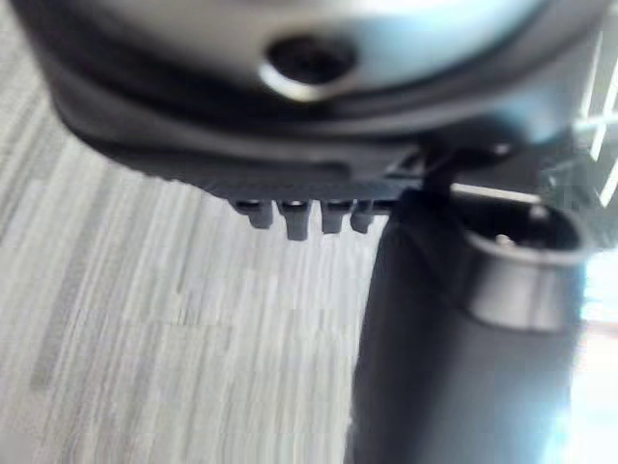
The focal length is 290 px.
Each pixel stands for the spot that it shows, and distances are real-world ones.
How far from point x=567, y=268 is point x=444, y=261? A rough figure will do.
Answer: The Euclidean distance from point x=444, y=261 to point x=567, y=268 measures 16 mm.
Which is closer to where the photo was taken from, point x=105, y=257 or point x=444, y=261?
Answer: Of point x=105, y=257 and point x=444, y=261, the shallower in depth is point x=444, y=261.
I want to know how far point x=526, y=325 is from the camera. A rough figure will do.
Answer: The distance from the camera to point x=526, y=325 is 43 mm.
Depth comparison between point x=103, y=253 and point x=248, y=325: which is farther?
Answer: Seen from the camera, of point x=103, y=253 and point x=248, y=325 the further one is point x=248, y=325.
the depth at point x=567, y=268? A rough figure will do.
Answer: The camera is separated from point x=567, y=268 by 42 mm.
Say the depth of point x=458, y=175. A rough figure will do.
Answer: The distance between the lens and point x=458, y=175 is 60 mm.
